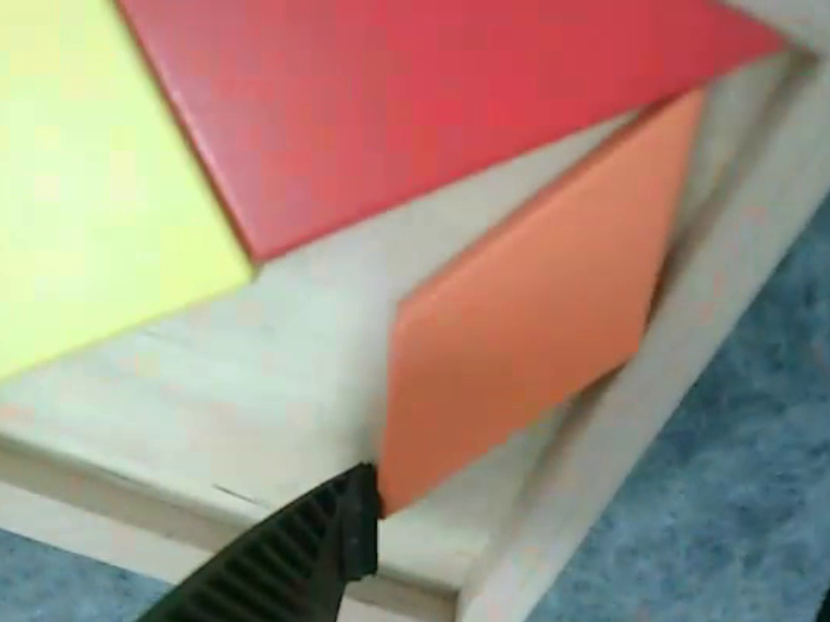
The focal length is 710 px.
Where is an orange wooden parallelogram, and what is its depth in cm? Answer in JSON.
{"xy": [530, 314], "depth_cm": 10.4}
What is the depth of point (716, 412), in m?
0.12
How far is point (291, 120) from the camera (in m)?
0.09
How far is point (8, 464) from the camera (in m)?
0.12
